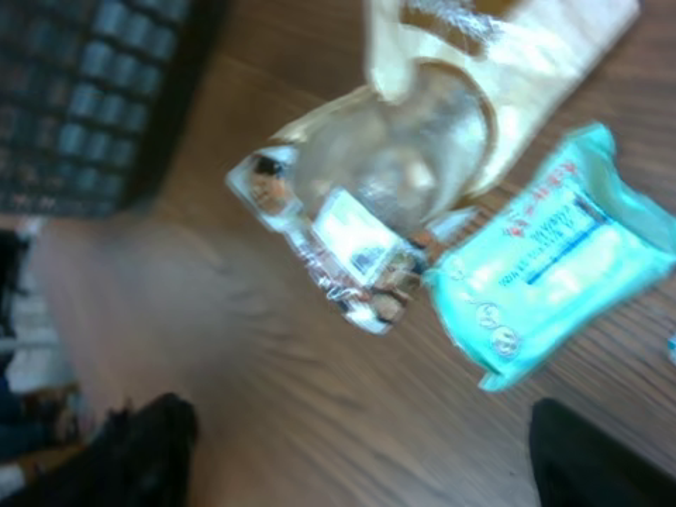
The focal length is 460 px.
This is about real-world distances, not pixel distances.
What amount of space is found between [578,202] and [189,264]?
0.36 meters

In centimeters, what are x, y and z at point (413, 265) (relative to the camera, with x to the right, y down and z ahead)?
(4.5, 0.7, 26.8)

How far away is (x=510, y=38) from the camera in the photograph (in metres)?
0.22

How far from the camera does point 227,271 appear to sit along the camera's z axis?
15.97 inches

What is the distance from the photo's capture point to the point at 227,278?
1.326 feet

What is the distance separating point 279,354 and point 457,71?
231 mm

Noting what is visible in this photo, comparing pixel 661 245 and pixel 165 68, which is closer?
pixel 661 245

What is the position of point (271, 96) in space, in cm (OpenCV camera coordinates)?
(-5.7, -13.5, 39.7)

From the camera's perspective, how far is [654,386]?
190mm

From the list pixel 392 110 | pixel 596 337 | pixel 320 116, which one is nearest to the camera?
pixel 596 337

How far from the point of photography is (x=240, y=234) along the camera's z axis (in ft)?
1.31

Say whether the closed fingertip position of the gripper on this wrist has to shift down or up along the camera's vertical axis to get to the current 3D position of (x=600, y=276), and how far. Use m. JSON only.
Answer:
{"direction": "up", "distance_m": 0.025}

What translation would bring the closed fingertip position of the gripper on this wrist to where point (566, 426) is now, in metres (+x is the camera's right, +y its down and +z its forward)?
(0.033, -0.005, -0.019)

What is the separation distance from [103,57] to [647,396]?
0.46 meters

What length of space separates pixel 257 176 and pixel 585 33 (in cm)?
21.3

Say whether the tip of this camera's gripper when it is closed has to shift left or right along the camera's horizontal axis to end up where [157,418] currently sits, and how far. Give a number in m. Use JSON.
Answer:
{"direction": "left", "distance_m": 0.038}

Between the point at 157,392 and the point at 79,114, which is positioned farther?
the point at 157,392

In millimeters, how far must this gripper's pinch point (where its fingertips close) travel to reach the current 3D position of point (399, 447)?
196

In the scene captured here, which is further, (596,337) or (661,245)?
(596,337)

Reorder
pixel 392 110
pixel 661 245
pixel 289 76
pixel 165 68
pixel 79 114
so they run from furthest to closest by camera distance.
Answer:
pixel 165 68, pixel 79 114, pixel 289 76, pixel 392 110, pixel 661 245

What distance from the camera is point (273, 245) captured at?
14.57 inches

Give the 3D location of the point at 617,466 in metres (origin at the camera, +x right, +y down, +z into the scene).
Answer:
(0.040, 0.031, 0.062)

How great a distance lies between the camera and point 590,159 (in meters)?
0.20

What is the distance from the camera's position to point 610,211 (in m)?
0.18

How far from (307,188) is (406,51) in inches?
4.02

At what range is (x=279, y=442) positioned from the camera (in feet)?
1.10
